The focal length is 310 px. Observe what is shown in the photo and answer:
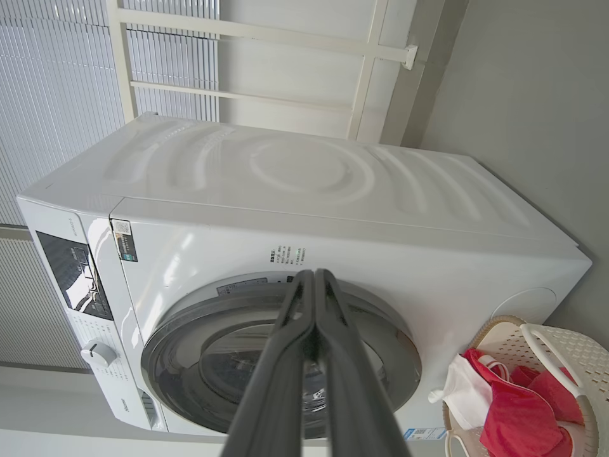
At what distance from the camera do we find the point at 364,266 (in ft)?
1.47

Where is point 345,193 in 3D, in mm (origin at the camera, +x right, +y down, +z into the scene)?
(69, -60, 528)

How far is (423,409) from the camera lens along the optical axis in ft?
2.21

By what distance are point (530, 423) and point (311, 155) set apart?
0.57 meters

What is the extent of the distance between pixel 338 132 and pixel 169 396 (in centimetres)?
106.3

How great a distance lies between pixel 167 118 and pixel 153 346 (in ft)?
1.72

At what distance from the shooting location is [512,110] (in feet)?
2.22

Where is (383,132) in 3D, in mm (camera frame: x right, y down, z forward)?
(329, -400, 1298)

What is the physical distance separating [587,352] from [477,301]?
0.14 metres

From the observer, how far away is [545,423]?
0.41m

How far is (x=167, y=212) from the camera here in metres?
0.42

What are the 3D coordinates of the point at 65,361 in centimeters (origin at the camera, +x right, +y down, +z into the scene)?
(-162.6, 90.3, 207.1)

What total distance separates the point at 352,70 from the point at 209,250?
995 millimetres

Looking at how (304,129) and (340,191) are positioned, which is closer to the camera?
(340,191)

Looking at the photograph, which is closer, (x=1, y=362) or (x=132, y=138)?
(x=132, y=138)

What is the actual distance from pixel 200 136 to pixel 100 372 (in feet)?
1.67

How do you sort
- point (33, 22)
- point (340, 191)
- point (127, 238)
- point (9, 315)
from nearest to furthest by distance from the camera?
point (127, 238) → point (340, 191) → point (33, 22) → point (9, 315)

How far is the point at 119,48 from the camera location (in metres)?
1.04

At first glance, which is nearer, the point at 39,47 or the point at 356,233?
the point at 356,233

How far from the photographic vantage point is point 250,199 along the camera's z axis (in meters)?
0.47

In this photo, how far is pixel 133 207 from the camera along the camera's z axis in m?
0.42

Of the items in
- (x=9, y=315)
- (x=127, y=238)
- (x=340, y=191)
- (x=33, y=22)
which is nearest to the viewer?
(x=127, y=238)

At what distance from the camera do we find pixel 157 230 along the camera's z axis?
41.4 cm
